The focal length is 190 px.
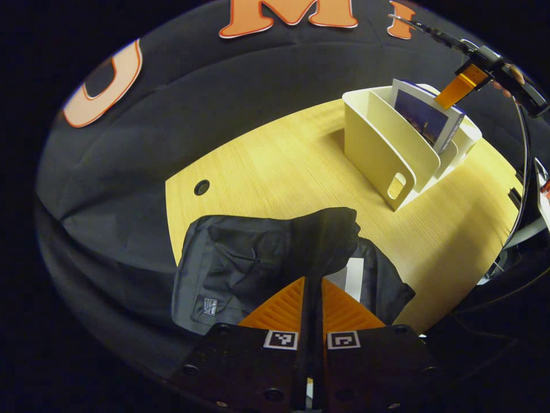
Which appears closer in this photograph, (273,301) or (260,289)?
(273,301)

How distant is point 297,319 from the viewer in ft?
0.281

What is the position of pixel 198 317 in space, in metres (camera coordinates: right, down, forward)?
(-0.164, 0.241, 0.277)

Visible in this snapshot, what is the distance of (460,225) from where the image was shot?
0.267m

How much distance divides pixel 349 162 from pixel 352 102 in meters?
0.179

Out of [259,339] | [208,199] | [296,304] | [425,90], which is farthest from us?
[208,199]

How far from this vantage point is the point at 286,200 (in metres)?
0.428

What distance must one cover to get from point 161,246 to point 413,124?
93.4 cm

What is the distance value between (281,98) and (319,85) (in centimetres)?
14.1

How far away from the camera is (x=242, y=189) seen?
1.580ft

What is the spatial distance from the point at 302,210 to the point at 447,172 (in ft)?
1.391

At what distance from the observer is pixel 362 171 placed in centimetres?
39.9

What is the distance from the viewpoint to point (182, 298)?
297 mm

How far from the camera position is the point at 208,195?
0.508 metres

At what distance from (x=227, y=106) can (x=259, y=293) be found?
0.534m

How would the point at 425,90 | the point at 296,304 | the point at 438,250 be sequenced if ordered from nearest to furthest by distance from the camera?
the point at 296,304
the point at 425,90
the point at 438,250

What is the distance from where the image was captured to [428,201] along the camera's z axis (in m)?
0.324

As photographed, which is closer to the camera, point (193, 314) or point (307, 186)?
point (193, 314)

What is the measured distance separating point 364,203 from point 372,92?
0.302 meters

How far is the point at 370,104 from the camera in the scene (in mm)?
324

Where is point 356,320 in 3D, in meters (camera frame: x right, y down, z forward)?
(0.042, 0.073, 0.077)

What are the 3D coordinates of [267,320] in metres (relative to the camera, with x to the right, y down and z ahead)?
(-0.007, 0.072, 0.085)
